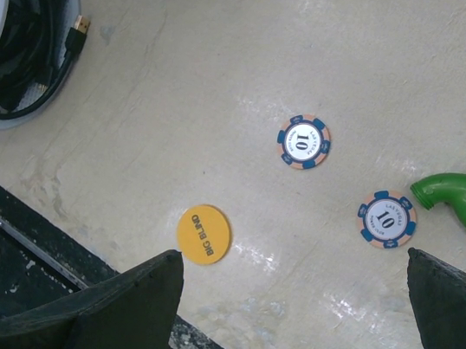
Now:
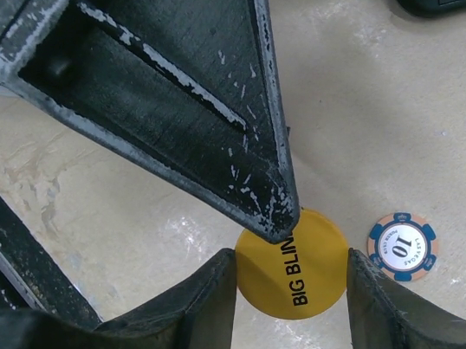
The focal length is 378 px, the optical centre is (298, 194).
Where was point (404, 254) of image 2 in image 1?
[305, 146]
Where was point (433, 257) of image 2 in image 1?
[327, 142]
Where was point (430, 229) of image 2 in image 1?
[319, 121]
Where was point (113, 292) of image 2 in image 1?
[114, 245]
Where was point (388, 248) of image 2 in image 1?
[292, 145]
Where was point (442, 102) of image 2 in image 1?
[304, 23]
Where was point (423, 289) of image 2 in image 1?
[328, 169]
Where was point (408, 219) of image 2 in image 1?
[301, 119]
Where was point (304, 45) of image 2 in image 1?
[196, 16]
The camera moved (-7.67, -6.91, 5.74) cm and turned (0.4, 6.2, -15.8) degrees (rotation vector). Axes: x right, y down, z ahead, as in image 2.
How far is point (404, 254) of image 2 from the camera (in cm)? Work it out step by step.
In image 1: (305, 146)
Lens distortion: small
Corrected for the turn = (305, 146) rotated by (-0.4, -6.2, 15.8) degrees = (277, 147)
Parallax in x = 277 − 404 = -127 px
Pixels from centre = 277 − 298 = -21 px
Depth = (focal length × move right − pixels from centre × move ahead) ÷ parallax = (378 × (-7.67) − (-21) × 5.74) ÷ (-127) = (-2899.26 − (-120.54)) ÷ (-127) = -2778.72 ÷ (-127) = 21.9 cm
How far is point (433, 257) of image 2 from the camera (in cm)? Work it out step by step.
In image 1: (327, 142)
Lens distortion: small
Corrected for the turn = (327, 142) rotated by (-0.4, -6.2, 15.8) degrees = (299, 149)
Parallax in x = 299 − 433 = -134 px
Pixels from centre = 299 − 298 = 1 px
Depth = (focal length × move right − pixels from centre × move ahead) ÷ parallax = (378 × (-7.67) − 1 × 5.74) ÷ (-134) = (-2899.26 − 5.74) ÷ (-134) = -2905 ÷ (-134) = 21.7 cm
